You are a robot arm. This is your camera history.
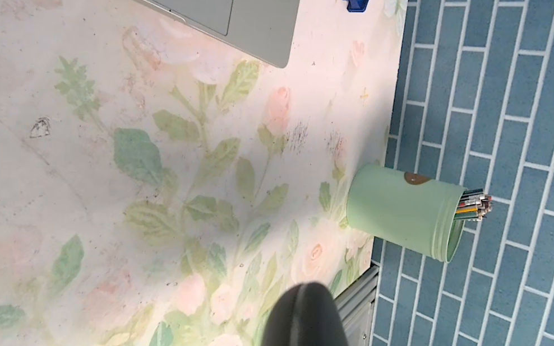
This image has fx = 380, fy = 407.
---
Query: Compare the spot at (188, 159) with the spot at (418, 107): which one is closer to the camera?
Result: The spot at (188, 159).
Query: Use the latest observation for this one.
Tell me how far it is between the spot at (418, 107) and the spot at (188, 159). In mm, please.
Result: Approximately 476 millimetres.
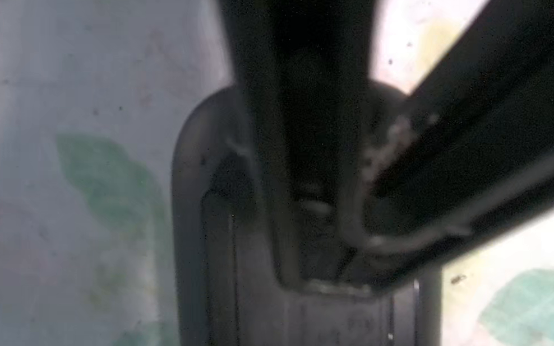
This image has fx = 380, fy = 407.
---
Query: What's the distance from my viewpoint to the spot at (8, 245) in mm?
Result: Approximately 103 millimetres.
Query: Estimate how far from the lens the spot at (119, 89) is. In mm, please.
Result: Approximately 96 millimetres.
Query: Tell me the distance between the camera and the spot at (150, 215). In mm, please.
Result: Approximately 98 millimetres.
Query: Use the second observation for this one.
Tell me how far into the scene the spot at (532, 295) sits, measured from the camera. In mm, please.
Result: Approximately 90 millimetres.
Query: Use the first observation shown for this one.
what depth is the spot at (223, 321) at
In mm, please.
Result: Approximately 410 millimetres.
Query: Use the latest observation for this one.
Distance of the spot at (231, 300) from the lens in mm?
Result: Approximately 73 millimetres.
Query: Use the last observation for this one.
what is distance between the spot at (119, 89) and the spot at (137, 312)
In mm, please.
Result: Approximately 53 millimetres.
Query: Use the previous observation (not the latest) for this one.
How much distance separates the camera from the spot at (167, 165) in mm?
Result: Approximately 306 millimetres.
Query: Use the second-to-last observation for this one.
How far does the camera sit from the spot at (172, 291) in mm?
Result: Approximately 347 millimetres.
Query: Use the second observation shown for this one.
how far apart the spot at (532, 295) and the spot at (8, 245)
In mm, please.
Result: Approximately 133 millimetres.
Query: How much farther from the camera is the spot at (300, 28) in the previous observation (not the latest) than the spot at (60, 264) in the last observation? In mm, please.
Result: 292 millimetres.
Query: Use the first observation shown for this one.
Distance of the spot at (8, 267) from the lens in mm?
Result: Approximately 242 millimetres.
